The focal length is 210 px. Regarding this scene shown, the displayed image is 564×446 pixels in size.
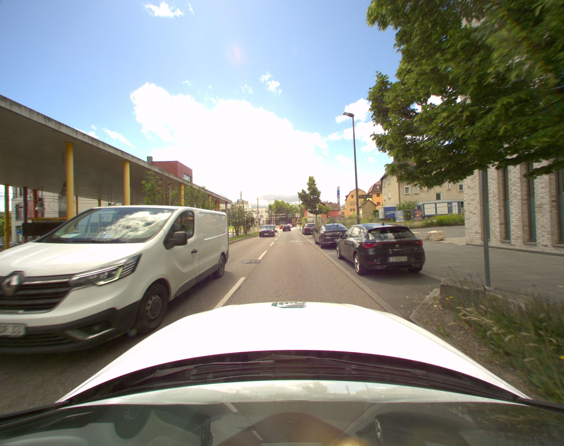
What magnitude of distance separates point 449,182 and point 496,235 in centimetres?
888

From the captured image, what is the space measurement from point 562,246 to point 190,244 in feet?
36.7

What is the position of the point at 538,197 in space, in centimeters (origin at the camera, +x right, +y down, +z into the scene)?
(895, -85, 749)

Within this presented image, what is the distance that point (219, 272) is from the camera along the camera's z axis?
21.0 feet

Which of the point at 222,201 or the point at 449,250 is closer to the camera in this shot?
the point at 449,250

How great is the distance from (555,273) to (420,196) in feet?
122

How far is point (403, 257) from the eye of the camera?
17.7 feet

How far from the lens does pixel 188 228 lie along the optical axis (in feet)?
16.0

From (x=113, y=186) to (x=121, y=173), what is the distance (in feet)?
16.6

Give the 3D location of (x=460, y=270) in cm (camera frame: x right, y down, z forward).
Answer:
(487, 133, 587)

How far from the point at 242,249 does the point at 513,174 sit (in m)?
12.9

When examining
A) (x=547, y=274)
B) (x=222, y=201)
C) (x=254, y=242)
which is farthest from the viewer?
(x=222, y=201)

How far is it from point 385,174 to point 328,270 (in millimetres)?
3980

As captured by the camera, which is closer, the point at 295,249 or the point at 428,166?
the point at 428,166

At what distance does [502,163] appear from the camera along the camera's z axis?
2.23 meters

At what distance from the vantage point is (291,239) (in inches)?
799

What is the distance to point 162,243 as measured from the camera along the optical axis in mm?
3409

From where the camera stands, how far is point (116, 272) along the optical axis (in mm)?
2810

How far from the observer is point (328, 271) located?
6702 millimetres

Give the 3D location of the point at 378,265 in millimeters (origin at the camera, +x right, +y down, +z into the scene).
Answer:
(2383, 1117, 5420)

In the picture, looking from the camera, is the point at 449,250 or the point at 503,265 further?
the point at 449,250

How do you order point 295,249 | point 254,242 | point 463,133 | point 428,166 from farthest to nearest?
point 254,242, point 295,249, point 428,166, point 463,133

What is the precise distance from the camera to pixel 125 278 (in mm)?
2776
